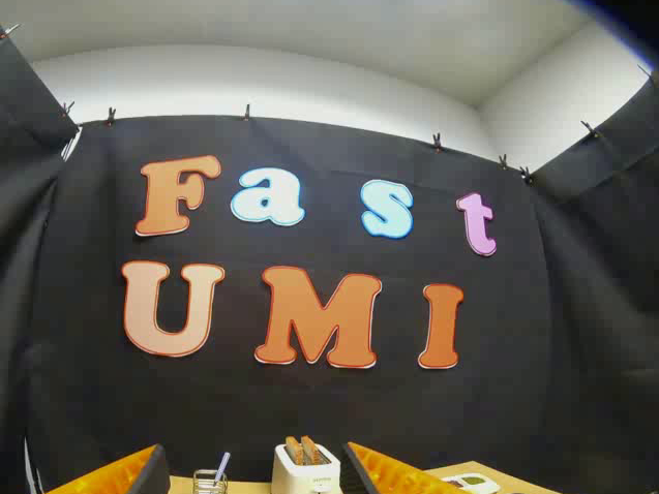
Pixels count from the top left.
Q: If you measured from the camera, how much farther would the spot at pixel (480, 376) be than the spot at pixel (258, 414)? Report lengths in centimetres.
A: 20.1 centimeters
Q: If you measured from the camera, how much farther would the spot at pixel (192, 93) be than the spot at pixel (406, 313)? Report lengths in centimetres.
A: 36.5 centimeters
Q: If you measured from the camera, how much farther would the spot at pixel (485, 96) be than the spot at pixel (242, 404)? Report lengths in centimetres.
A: 122.3 centimeters
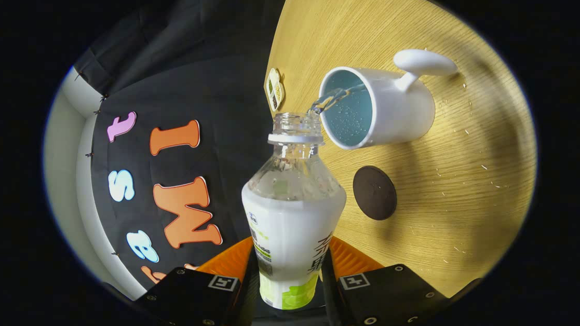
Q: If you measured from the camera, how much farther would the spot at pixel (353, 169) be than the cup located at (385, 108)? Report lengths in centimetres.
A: 19.8 centimeters
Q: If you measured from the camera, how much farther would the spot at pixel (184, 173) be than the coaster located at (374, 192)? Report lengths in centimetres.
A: 39.9 centimeters
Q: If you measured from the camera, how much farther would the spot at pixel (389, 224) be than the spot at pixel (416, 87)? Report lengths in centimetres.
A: 12.7 centimeters
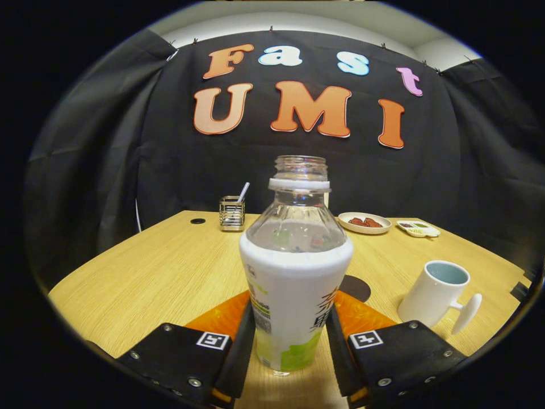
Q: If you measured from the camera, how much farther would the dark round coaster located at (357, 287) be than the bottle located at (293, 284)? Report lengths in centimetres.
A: 17.0 centimeters
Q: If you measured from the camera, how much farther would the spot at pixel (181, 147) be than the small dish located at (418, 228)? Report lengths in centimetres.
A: 26.5 centimeters
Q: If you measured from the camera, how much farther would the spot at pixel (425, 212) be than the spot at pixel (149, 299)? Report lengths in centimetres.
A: 53.6 centimeters
